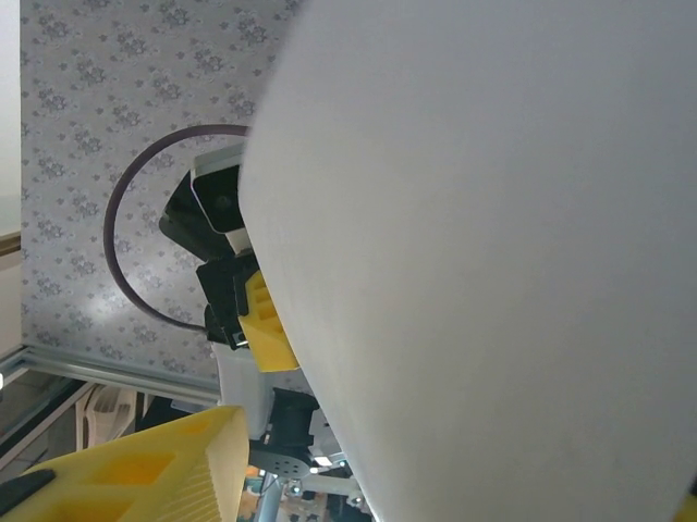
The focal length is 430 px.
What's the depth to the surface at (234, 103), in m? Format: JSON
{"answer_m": 0.71}
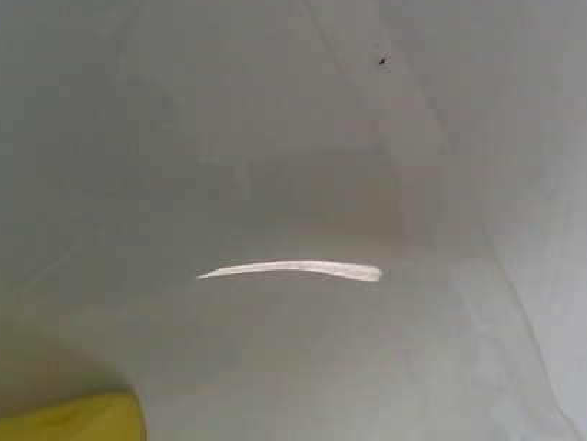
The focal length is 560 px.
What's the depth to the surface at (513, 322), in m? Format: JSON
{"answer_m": 0.12}
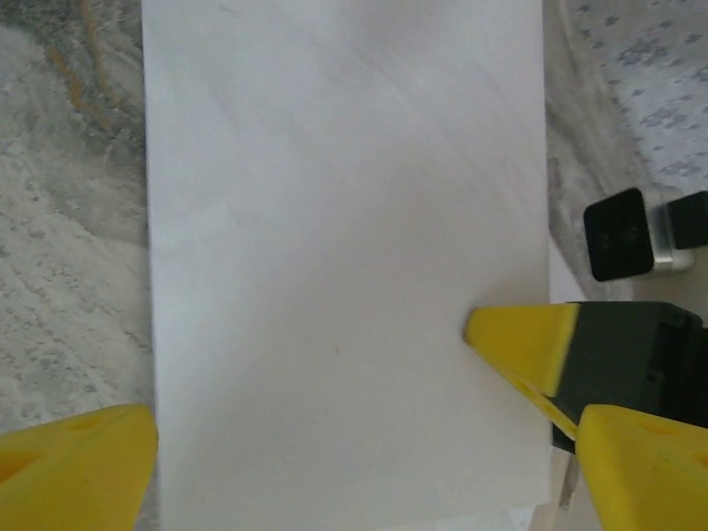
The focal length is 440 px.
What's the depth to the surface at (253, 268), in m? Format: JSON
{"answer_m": 0.16}
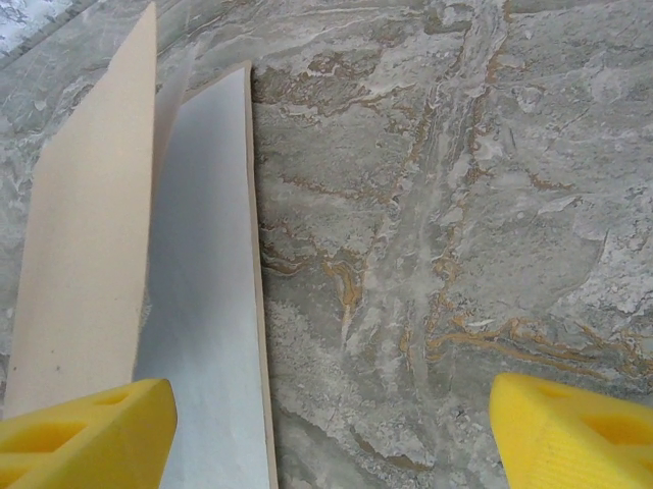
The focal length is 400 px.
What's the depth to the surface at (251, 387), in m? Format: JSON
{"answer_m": 0.22}
